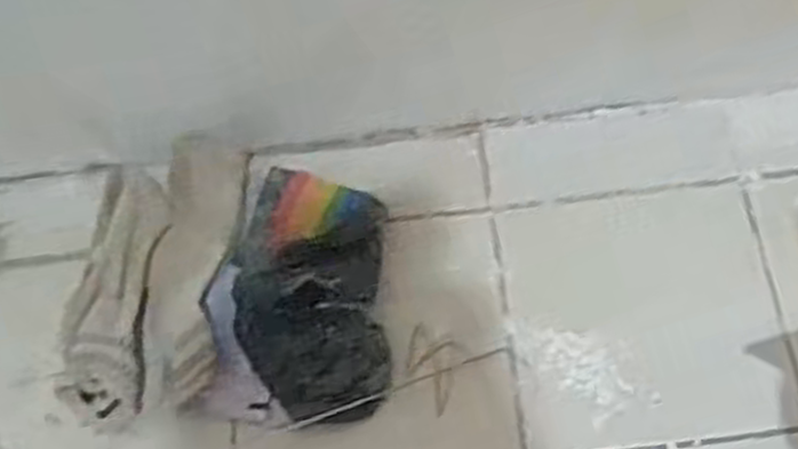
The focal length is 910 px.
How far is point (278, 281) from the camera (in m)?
0.643
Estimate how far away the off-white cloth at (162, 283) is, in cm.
66.8
